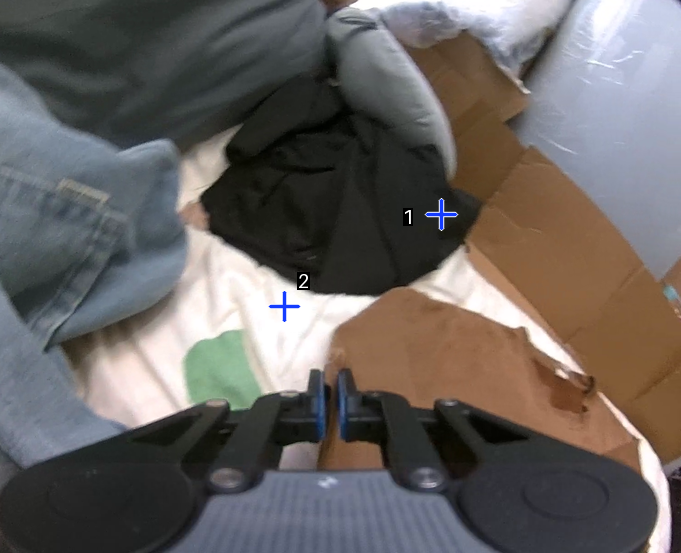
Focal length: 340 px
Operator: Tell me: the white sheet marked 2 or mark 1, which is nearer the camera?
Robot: the white sheet marked 2
